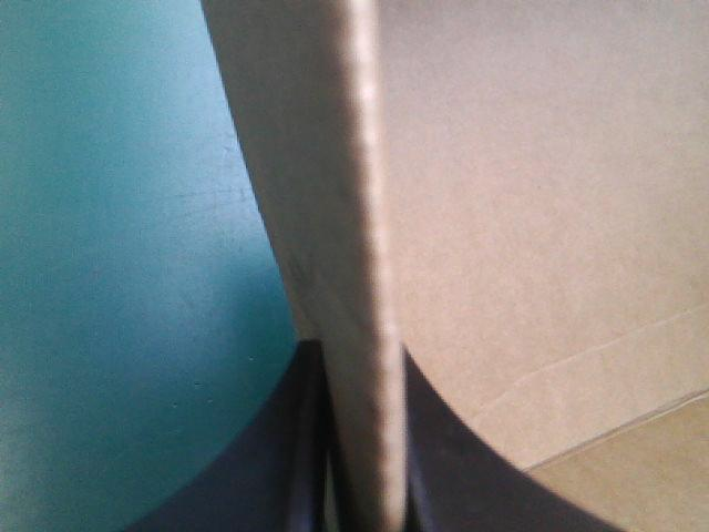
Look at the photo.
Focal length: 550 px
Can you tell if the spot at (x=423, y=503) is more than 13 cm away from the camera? no
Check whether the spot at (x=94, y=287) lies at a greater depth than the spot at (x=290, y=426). yes
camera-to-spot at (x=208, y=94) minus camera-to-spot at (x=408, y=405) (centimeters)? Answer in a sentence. Along the viewing axis, the spot at (x=208, y=94) lies beyond the spot at (x=408, y=405) by 22.5 cm.
